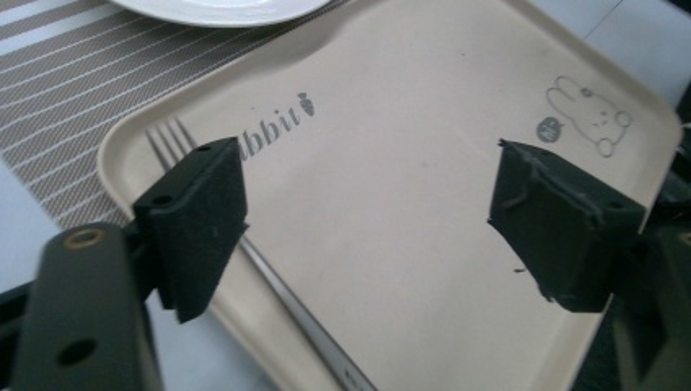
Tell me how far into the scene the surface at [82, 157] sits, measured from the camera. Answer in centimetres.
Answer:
About 19.3 cm
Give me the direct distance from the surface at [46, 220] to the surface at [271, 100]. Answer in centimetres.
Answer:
About 13.8 cm
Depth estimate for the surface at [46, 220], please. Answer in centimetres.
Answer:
About 17.5 cm
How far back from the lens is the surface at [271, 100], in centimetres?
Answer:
About 23.3 cm
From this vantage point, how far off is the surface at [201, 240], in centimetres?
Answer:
About 8.5 cm
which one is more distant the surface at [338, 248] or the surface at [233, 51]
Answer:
The surface at [233, 51]
